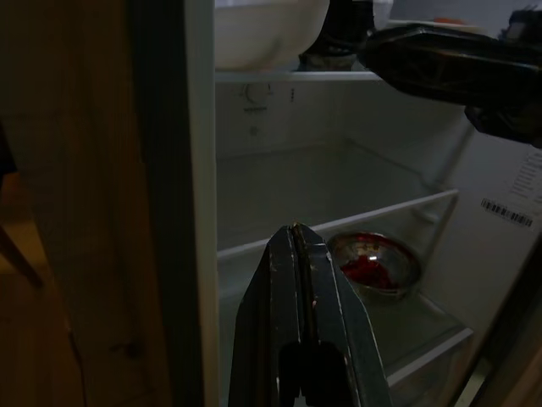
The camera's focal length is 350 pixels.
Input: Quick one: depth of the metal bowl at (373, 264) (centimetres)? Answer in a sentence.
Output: From the lens, the metal bowl at (373, 264) is about 60.7 centimetres away.
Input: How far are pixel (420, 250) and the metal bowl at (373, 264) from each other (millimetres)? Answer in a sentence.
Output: The direct distance between pixel (420, 250) and the metal bowl at (373, 264) works out to 85 millimetres.
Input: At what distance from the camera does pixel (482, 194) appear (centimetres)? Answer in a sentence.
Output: The z-distance from the camera to pixel (482, 194) is 50.3 centimetres.
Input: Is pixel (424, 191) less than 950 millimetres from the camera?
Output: Yes
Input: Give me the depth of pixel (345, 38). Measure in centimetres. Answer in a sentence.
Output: Measured from the camera, pixel (345, 38) is 36.1 centimetres away.
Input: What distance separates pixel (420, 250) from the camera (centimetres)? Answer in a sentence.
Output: From the lens, pixel (420, 250) is about 60.1 centimetres away.
